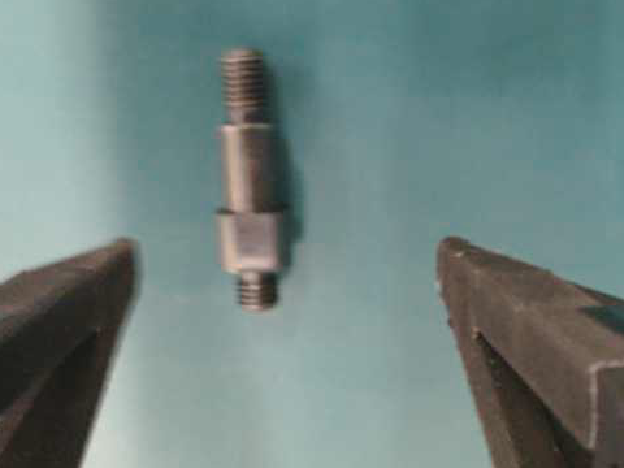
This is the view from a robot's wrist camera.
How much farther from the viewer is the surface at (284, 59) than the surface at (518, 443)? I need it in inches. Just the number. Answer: 3.4
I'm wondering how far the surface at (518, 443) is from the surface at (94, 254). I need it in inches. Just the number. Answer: 2.8
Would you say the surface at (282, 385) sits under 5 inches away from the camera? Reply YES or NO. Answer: NO
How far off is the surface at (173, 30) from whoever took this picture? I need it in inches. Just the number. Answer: 8.0
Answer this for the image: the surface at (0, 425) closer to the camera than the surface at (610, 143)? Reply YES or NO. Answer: YES
